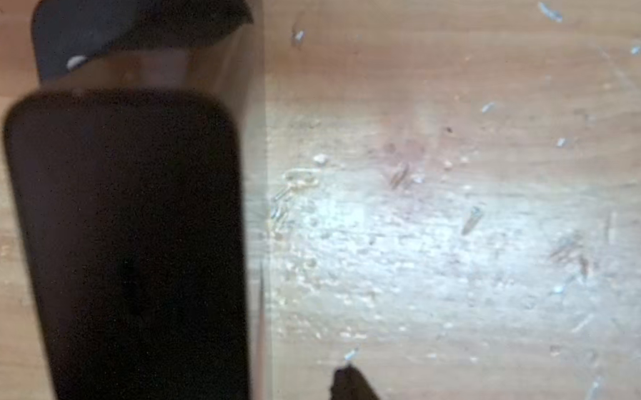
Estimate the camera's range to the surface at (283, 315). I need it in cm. 16.3
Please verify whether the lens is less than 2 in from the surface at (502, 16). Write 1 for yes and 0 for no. 0
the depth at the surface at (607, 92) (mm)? 139
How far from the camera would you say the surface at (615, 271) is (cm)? 16.4
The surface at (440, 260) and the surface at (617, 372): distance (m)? 0.066
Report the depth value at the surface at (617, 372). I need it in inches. 7.1
